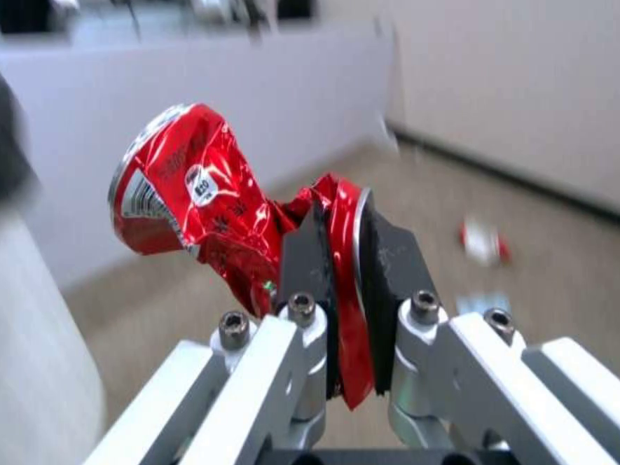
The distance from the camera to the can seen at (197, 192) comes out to 0.13 m.
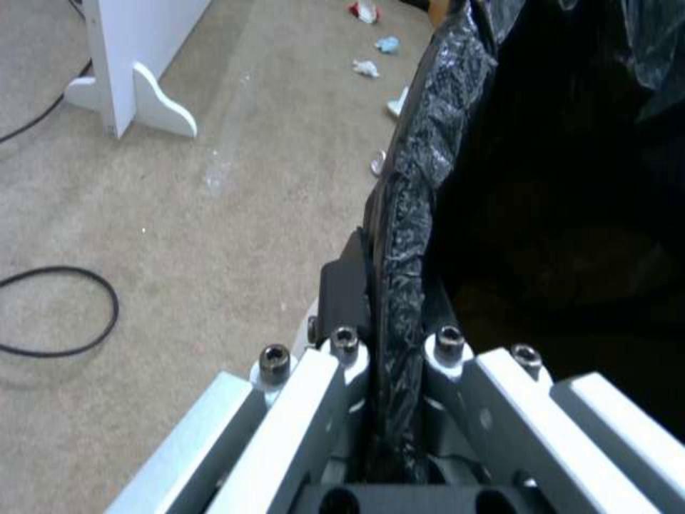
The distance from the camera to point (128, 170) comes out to 0.74 m.
